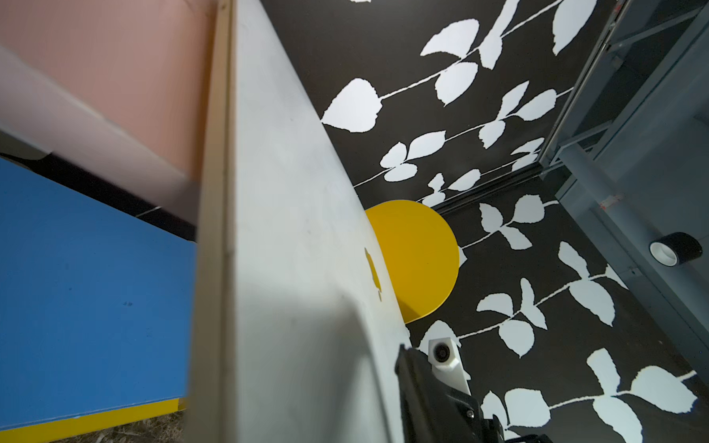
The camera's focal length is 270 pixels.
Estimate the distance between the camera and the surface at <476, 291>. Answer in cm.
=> 74.2 centimetres
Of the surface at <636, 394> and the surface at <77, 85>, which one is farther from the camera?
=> the surface at <636, 394>
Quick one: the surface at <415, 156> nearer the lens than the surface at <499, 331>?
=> yes
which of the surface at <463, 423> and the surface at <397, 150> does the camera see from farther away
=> the surface at <397, 150>
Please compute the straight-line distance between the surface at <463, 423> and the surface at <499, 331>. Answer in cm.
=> 75.2 centimetres
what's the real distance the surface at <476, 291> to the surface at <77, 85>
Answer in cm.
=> 82.3 centimetres
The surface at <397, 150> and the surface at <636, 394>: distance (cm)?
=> 70.9 centimetres
